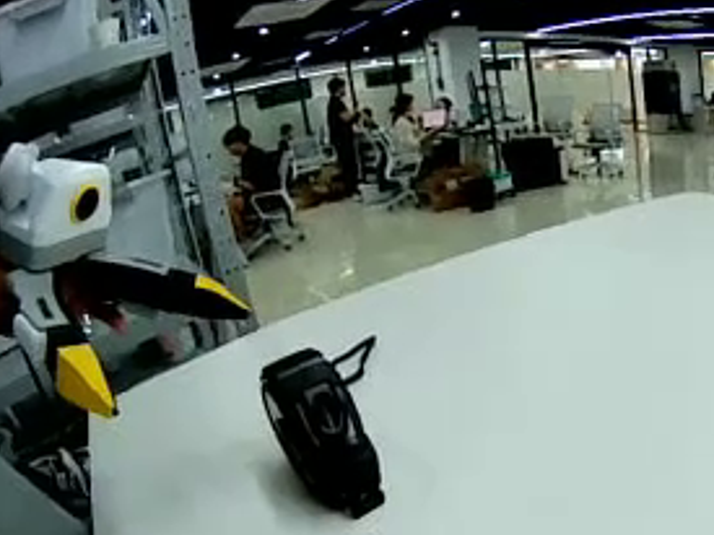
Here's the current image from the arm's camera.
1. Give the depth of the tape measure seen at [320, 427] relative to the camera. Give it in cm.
Around 30.7 centimetres.
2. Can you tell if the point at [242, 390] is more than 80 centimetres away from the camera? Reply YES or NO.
NO
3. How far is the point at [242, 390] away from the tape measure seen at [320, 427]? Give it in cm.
Straight line: 23.3 centimetres.
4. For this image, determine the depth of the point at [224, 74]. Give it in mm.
I'd estimate 6322 millimetres.
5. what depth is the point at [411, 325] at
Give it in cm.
About 58.1 centimetres from the camera.
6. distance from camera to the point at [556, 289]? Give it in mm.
It's 602 millimetres away.
